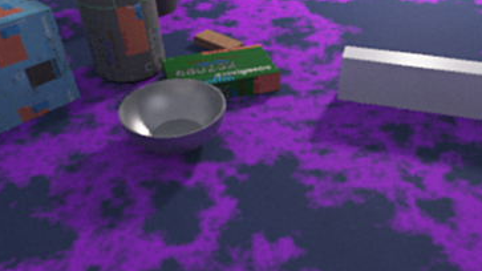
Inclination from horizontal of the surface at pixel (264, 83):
90 deg
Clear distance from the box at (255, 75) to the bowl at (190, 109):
8 mm
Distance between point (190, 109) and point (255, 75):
75 mm
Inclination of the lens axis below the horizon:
37 deg
